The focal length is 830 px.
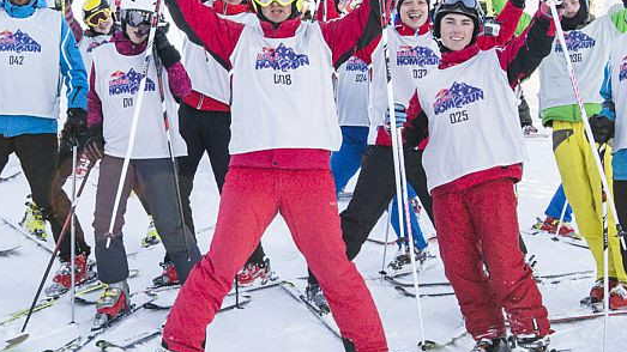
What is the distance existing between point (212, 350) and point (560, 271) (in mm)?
3069

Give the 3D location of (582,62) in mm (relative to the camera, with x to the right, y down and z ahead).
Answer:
(1772, -769, 5827)

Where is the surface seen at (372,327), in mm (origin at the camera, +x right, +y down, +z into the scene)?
(240, 647, 3713)

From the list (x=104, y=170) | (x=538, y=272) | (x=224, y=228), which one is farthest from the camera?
(x=538, y=272)

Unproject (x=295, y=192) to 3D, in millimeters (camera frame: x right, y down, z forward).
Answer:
(-86, 70, 3721)

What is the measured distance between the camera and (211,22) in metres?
3.96

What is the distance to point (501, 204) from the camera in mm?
4098

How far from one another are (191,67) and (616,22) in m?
2.74

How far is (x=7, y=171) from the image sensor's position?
34.9 ft

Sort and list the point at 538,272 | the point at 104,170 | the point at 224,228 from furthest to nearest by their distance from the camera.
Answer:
the point at 538,272
the point at 104,170
the point at 224,228

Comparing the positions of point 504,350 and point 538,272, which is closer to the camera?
point 504,350

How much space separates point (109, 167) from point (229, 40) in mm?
1493

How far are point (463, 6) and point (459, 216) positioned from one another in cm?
104

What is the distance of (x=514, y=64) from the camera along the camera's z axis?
13.8 feet

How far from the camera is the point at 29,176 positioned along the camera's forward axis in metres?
5.31

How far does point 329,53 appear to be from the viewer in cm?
389

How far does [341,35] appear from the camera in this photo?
3926 mm

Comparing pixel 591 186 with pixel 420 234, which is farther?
pixel 420 234

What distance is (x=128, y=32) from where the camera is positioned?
510 centimetres

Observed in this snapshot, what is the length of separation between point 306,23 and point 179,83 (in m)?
1.16

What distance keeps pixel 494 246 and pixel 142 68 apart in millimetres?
2422

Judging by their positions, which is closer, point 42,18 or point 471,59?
point 471,59

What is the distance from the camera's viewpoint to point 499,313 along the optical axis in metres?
4.28
